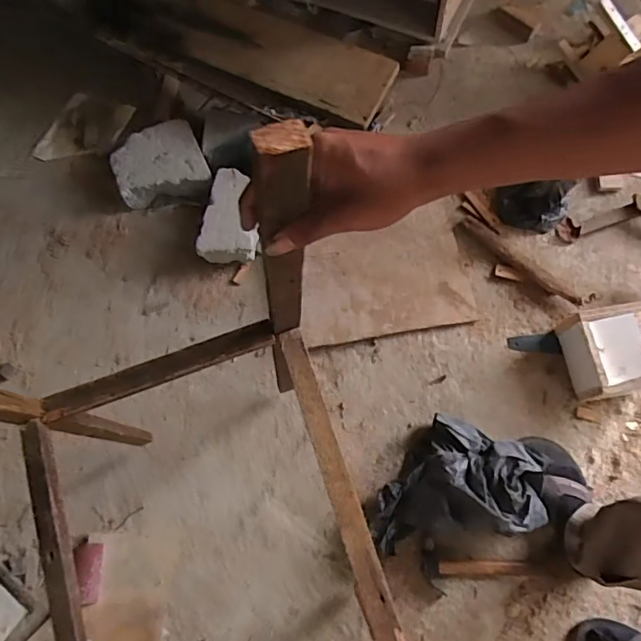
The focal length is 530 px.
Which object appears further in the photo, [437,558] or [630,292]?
[630,292]

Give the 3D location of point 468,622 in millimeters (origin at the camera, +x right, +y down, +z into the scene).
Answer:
(260, 531, 924)

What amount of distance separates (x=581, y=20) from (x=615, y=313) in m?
0.782

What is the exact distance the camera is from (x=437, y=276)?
42.75 inches

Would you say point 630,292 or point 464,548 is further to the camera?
point 630,292

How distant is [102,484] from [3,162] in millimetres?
803

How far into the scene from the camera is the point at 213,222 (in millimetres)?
1089

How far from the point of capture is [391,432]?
1024 mm

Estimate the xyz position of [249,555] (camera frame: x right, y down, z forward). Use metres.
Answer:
(-0.129, 0.428, 0.957)

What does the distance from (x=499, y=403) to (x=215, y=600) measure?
639 mm

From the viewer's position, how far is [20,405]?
1.856ft

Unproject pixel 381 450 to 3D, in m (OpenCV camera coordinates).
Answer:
(0.117, 0.251, 1.014)

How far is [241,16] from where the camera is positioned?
130.0 cm

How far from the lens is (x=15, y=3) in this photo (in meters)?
1.366

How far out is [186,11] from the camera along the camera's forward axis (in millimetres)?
1338

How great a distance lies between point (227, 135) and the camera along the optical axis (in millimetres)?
1152

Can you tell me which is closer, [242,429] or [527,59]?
[242,429]

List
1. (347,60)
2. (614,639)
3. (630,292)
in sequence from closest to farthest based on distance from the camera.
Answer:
1. (614,639)
2. (630,292)
3. (347,60)

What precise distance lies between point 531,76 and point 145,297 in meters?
1.046

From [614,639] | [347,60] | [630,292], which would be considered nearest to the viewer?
[614,639]

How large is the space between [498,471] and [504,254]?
470mm

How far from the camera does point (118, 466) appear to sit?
3.391 ft

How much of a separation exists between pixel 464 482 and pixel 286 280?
0.547 meters
